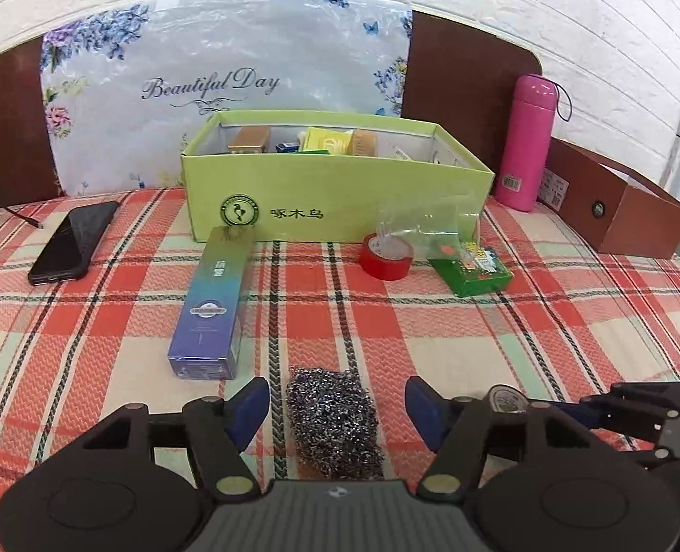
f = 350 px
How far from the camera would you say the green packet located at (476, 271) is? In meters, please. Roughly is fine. 0.29 meters
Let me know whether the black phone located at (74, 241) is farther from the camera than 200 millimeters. yes
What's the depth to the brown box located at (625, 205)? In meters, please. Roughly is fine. 0.34 meters
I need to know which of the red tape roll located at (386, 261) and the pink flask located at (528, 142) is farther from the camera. the pink flask
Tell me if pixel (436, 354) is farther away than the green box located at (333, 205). no
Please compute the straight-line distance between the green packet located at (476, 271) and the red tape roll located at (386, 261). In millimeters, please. 82 millimeters
